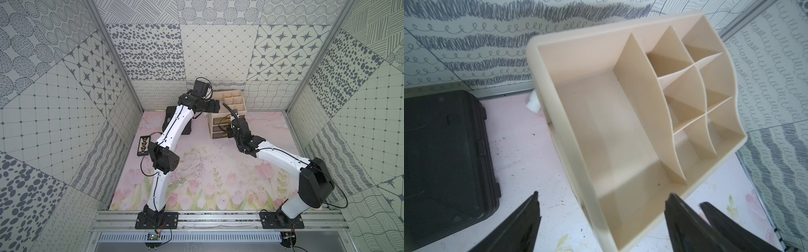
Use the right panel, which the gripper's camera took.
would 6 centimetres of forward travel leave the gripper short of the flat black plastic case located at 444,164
yes
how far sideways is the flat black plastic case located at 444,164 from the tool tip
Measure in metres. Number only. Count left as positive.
0.264
